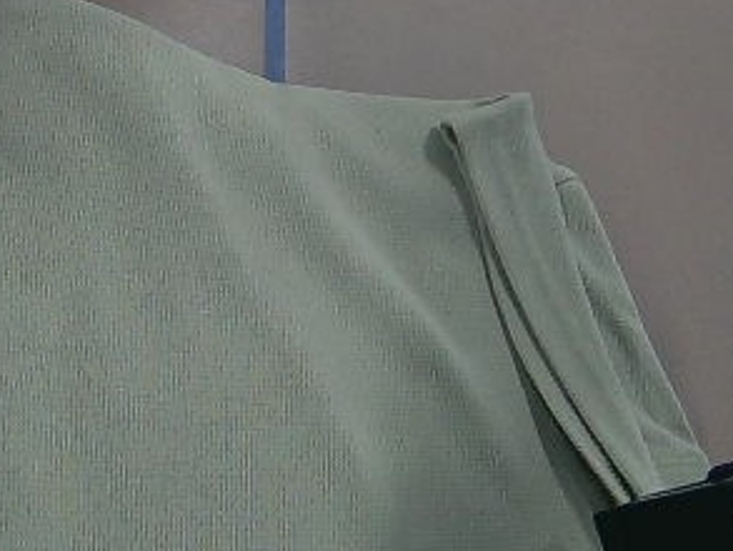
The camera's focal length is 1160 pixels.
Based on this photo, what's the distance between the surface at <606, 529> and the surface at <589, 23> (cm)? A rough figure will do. 28 centimetres
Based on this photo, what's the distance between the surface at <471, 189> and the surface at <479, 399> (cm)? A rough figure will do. 10 centimetres
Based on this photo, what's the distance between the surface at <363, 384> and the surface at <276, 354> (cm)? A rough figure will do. 4 centimetres
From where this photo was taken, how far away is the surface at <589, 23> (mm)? 632 millimetres
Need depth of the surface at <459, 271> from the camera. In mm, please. 523 millimetres
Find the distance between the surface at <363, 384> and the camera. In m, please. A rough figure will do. 0.48 metres
